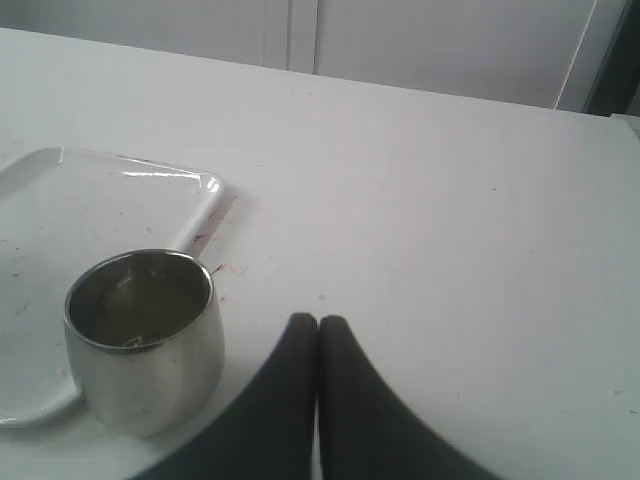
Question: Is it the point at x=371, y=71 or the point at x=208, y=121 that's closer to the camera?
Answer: the point at x=208, y=121

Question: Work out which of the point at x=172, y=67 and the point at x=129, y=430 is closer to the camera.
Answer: the point at x=129, y=430

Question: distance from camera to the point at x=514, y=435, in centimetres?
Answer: 27.6 cm from the camera.

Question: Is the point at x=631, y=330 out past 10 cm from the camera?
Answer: yes

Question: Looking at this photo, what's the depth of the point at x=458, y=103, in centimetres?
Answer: Somewhere near 66.6 cm.

